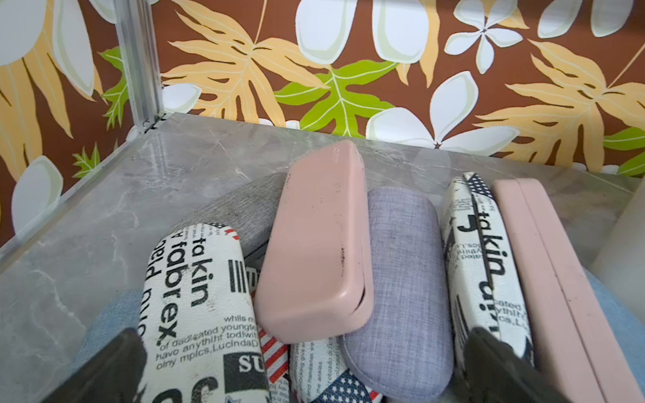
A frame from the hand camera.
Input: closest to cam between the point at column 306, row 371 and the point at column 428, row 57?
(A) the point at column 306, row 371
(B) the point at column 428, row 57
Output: (A)
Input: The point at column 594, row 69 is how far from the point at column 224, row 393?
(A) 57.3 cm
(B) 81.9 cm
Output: (A)
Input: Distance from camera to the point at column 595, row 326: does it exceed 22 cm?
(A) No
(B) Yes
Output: (A)
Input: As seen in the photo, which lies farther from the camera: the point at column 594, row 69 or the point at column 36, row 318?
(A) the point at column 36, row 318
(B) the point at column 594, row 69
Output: (B)
